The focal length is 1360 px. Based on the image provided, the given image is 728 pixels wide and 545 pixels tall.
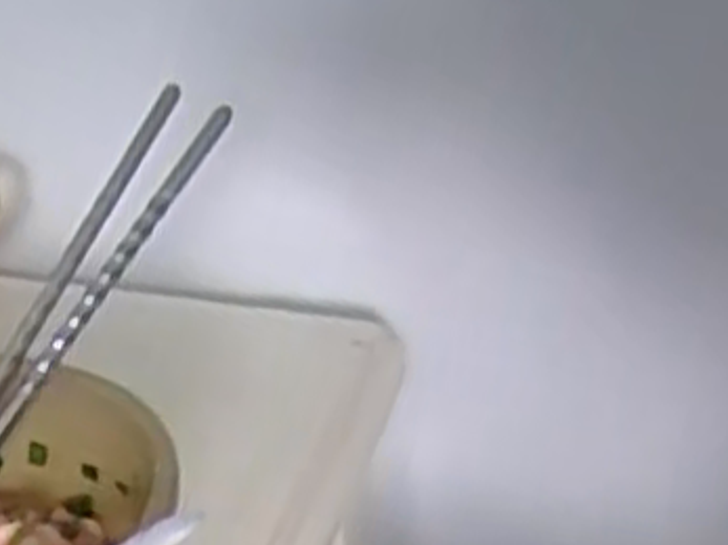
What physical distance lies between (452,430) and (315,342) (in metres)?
0.104

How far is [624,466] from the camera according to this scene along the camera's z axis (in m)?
0.642

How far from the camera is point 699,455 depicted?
2.079ft

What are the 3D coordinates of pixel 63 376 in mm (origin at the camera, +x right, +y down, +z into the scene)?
(-88, 31, 395)

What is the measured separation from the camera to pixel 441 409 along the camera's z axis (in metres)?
0.644

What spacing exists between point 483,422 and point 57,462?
0.922 ft

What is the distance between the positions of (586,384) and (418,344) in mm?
78

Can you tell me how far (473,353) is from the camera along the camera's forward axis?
2.027 feet

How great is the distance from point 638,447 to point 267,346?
0.183 meters

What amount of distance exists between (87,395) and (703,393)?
31.3 centimetres

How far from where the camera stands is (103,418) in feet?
1.278

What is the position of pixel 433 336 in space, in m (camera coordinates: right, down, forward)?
(0.031, 0.029, 0.620)

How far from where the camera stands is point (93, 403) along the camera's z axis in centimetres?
39.1

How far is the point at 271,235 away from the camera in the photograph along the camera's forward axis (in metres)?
0.632

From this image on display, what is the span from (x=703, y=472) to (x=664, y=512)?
0.104ft

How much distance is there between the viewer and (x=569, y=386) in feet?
2.016

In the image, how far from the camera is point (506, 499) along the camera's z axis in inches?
26.34

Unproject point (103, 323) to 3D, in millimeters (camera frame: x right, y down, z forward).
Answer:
(-116, 23, 603)
